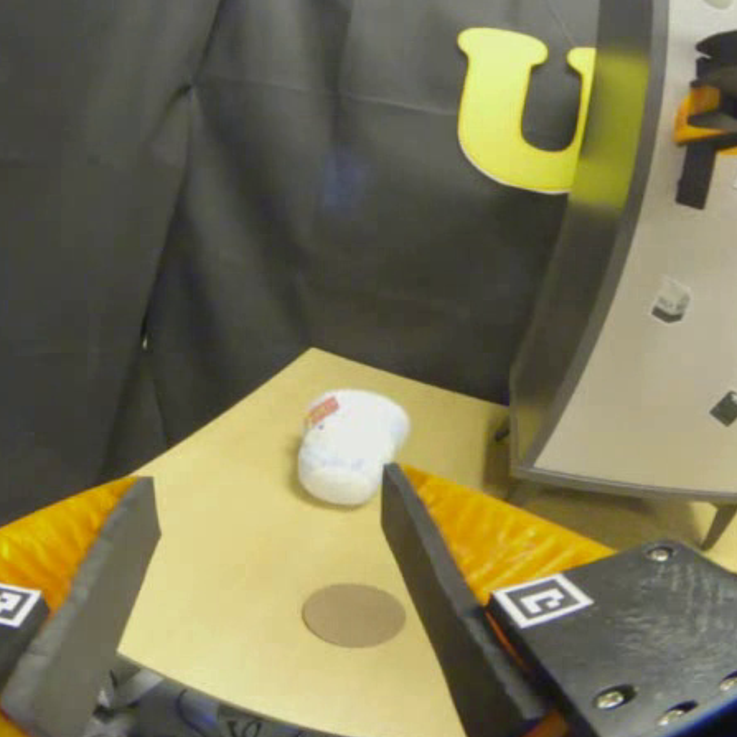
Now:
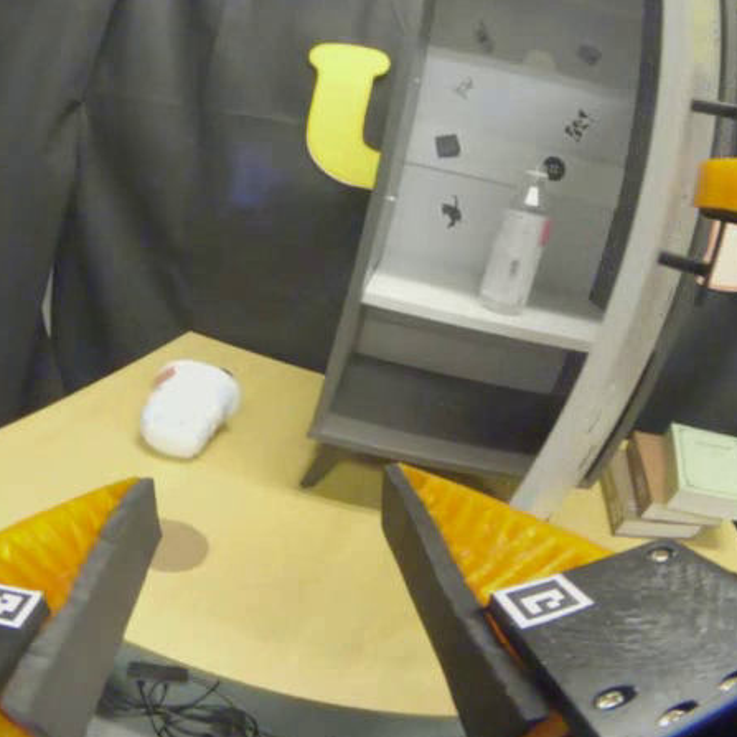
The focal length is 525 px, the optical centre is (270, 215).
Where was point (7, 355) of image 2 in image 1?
[100, 375]
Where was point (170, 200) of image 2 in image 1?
[296, 199]
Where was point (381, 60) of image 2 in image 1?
[538, 48]
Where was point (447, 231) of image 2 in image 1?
hidden
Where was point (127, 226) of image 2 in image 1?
[245, 228]
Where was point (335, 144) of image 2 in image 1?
[491, 139]
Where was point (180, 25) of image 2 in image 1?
[304, 5]
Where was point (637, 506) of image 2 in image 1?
out of view
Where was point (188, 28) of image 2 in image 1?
[314, 8]
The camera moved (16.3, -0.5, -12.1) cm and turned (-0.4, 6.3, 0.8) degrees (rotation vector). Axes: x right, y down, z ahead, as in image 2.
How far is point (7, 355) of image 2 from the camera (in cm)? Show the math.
Match in image 1: (100, 375)
Lens distortion: too large to triangulate
Depth by eye ≈ 106.2 cm
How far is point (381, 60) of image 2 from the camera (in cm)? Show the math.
Match in image 1: (538, 48)
Lens distortion: too large to triangulate
Depth by eye ≈ 100.2 cm
